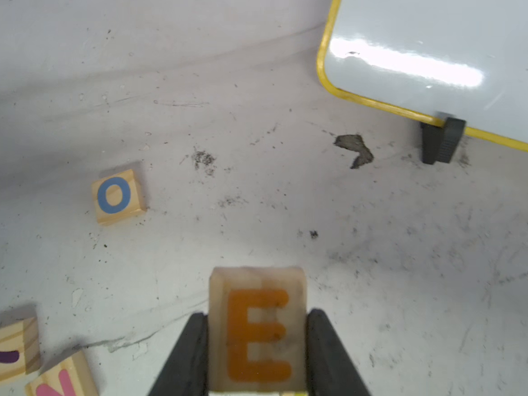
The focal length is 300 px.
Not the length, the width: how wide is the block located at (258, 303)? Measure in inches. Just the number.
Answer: 1.1
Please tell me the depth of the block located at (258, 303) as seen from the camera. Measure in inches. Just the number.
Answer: 3.5
